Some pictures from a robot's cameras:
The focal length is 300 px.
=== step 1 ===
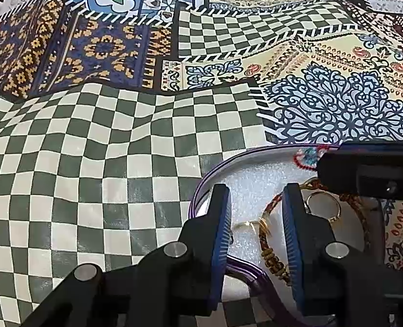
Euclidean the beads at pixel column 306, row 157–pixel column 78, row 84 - 180 millimetres
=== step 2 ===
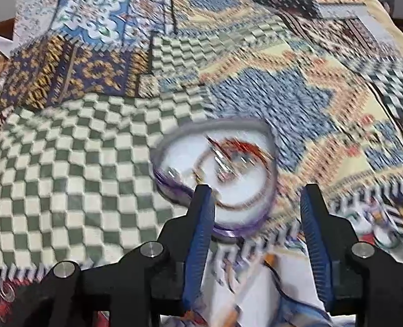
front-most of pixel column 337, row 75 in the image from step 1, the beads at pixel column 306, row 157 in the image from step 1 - the beads at pixel column 306, row 157 in the image from step 1
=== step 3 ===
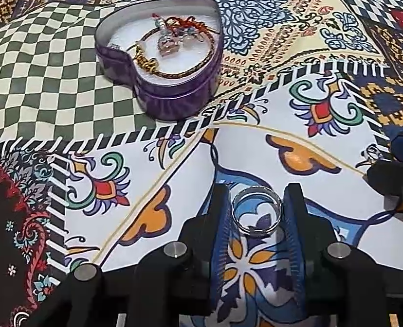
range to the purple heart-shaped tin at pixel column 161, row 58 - 200 millimetres
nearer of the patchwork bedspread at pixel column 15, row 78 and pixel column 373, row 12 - the patchwork bedspread at pixel column 15, row 78
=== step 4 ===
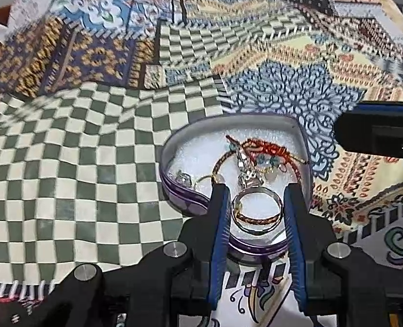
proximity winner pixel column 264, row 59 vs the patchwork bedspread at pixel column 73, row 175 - the patchwork bedspread at pixel column 73, row 175
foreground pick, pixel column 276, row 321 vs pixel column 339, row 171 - pixel column 276, row 321
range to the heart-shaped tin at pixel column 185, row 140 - 205 millimetres
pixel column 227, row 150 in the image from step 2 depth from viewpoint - 241 millimetres
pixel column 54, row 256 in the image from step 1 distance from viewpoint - 140 millimetres
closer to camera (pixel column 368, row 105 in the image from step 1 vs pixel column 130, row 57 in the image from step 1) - pixel column 368, row 105 in the image from step 1
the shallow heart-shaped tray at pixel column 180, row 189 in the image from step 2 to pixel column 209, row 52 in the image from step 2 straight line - 240 millimetres
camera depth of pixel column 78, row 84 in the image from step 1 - 222 millimetres
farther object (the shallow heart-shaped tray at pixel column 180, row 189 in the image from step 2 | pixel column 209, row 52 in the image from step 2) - pixel column 209, row 52 in the image from step 2
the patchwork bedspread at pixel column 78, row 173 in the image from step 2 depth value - 243 millimetres
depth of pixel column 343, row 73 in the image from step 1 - 220 millimetres
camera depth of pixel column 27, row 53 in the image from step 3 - 215 millimetres
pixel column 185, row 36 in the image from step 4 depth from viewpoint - 387 millimetres
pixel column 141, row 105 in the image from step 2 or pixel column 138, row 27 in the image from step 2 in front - pixel column 141, row 105 in the image from step 2
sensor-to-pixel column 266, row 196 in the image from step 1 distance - 152 millimetres
